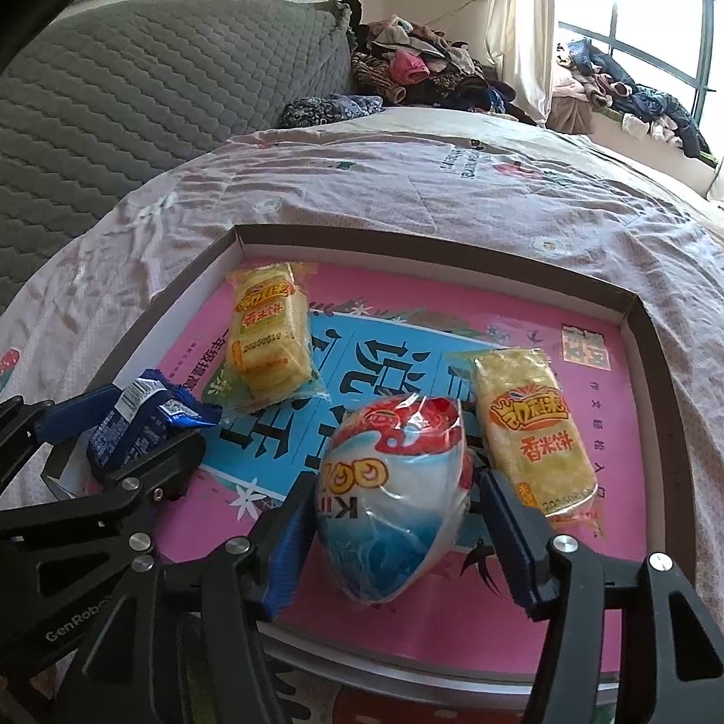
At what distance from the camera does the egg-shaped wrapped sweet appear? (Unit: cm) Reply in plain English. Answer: From the lens, the egg-shaped wrapped sweet is about 8.7 centimeters away.
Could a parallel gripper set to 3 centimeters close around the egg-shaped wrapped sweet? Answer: no
